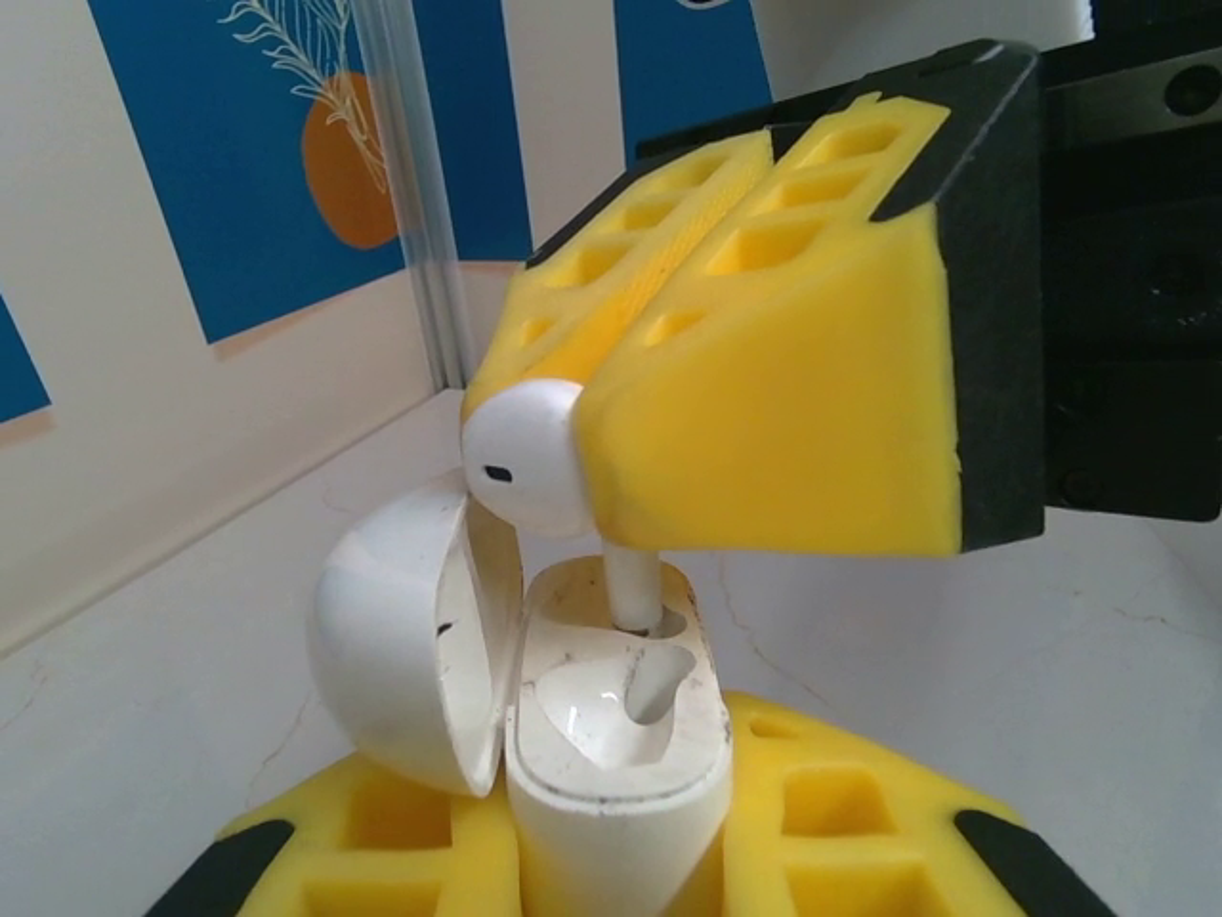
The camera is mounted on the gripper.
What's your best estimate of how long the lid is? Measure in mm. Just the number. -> 29
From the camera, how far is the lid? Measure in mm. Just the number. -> 61
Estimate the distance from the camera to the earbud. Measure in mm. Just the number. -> 69
